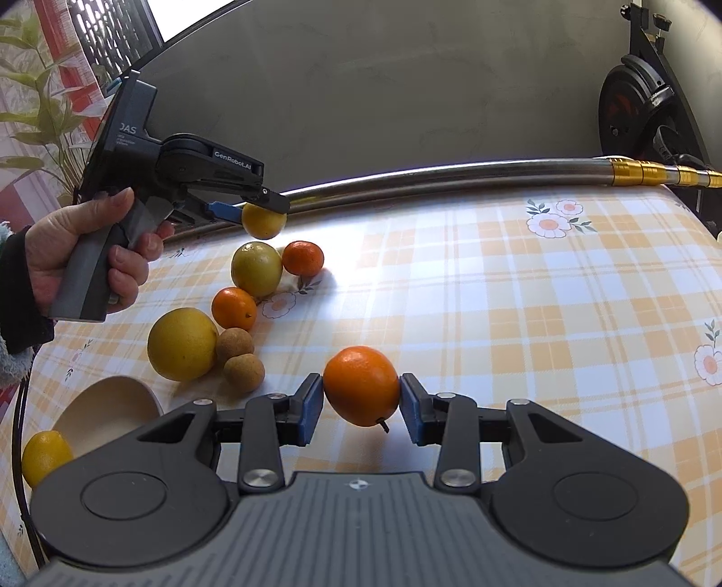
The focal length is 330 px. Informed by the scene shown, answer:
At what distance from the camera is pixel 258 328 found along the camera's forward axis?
26.4cm

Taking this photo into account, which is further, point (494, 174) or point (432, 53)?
point (432, 53)

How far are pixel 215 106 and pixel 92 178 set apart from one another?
1.397 metres

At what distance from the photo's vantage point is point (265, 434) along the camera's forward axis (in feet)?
0.245

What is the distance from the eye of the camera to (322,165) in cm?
138.8

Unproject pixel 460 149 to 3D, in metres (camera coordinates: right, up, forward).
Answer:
(0.404, 0.593, 1.208)

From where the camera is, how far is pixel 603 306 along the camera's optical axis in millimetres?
179

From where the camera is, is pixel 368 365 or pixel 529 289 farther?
pixel 529 289

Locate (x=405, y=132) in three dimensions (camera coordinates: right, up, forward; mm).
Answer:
(186, 655, 1213)

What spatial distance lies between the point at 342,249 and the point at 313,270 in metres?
0.043

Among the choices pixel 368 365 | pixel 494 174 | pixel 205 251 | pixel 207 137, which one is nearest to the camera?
pixel 368 365

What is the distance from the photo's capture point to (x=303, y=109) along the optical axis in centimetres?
121.0

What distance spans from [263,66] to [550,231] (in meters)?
1.330

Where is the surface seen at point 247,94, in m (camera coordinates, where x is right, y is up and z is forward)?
(-0.471, 0.866, 1.184)

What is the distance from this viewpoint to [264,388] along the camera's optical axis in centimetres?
21.8

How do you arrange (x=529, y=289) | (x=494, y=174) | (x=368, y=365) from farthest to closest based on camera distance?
(x=494, y=174) > (x=529, y=289) > (x=368, y=365)

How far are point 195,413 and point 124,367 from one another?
11.15 inches

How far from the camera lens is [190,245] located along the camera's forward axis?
0.430 meters

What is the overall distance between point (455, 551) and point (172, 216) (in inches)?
12.79

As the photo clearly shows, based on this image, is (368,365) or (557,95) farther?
(557,95)

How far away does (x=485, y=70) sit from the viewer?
950mm

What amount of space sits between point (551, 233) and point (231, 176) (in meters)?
0.259

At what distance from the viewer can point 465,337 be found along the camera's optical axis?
0.201m
